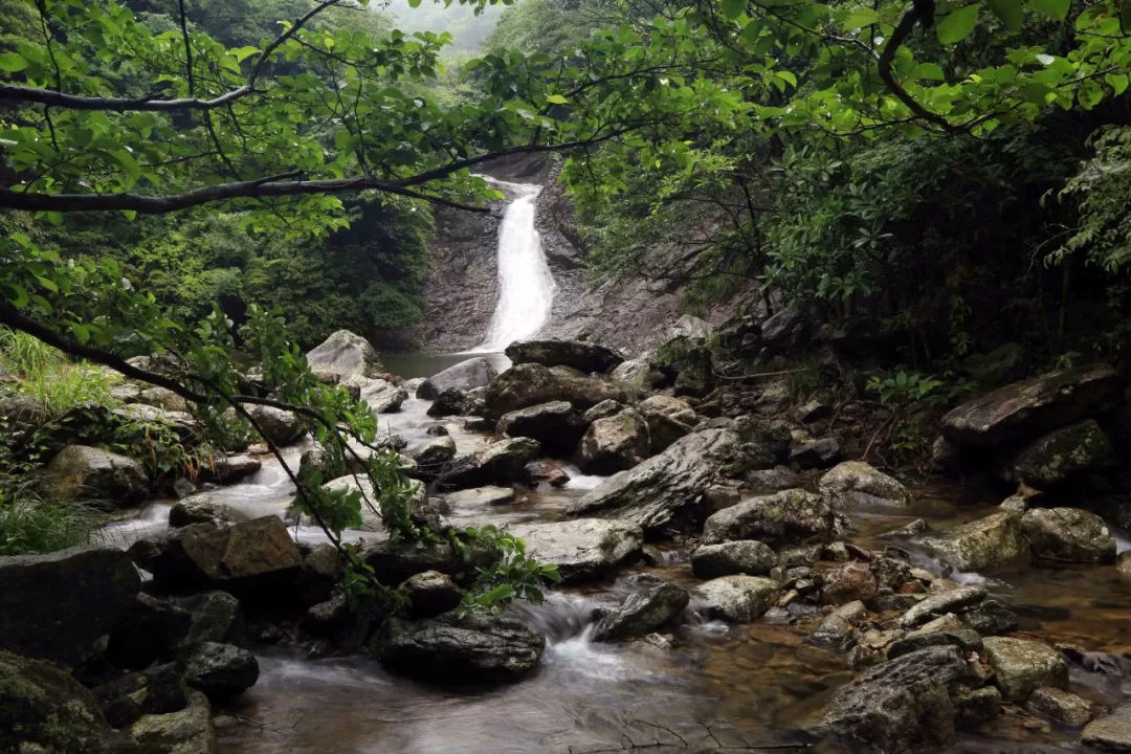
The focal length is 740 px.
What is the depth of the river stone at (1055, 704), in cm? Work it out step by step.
Edges: (1029, 695), (1091, 719)
Physical span ≈ 33.4 cm
Span in pixels = √((1091 − 1029)² + (719 − 695)²) = 66 px
Distance from the camera = focal length × physical span / span in pixels = 740 × 33.4 / 66 = 374.5 cm
